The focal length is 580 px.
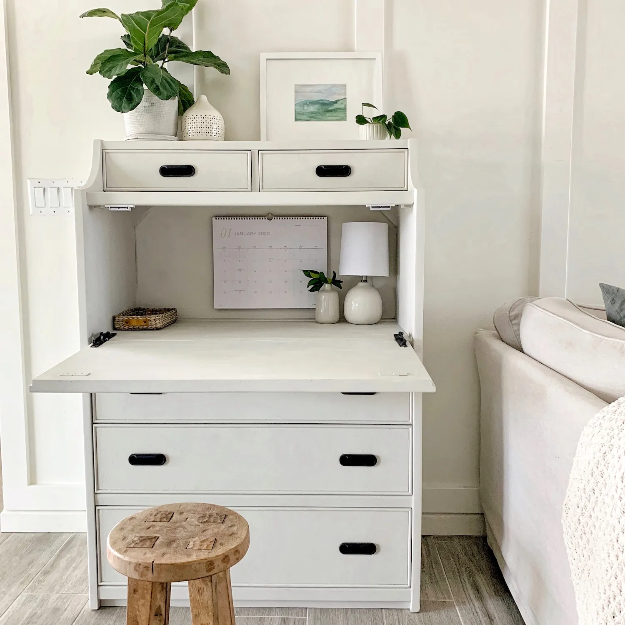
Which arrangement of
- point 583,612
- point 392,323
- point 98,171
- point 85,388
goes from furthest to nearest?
point 392,323 → point 98,171 → point 85,388 → point 583,612

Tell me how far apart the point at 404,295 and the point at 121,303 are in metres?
0.97

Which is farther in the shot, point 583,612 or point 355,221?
point 355,221

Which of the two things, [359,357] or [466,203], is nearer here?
[359,357]

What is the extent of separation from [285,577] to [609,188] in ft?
5.54

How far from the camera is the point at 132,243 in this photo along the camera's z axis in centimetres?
215

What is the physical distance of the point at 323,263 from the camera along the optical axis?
2.15m

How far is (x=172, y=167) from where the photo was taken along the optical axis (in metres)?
1.78

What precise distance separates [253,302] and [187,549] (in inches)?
46.9

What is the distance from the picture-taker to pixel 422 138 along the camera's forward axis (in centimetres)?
208

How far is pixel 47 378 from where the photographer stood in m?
1.41

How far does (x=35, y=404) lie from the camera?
221cm

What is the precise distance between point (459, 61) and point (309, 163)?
72cm

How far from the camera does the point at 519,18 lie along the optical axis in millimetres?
2025

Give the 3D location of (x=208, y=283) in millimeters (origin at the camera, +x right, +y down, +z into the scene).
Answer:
(-391, -108, 2189)

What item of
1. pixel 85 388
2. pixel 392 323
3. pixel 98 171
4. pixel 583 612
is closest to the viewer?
pixel 583 612

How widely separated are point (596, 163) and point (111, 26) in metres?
1.78

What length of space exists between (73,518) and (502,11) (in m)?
2.39

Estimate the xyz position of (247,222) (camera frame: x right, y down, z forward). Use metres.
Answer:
(-0.24, -0.33, 2.14)

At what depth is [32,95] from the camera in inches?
83.2

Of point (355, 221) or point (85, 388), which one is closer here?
point (85, 388)

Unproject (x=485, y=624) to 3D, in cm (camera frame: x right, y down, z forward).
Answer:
(48, 87, 162)

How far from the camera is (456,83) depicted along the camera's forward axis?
2.06m
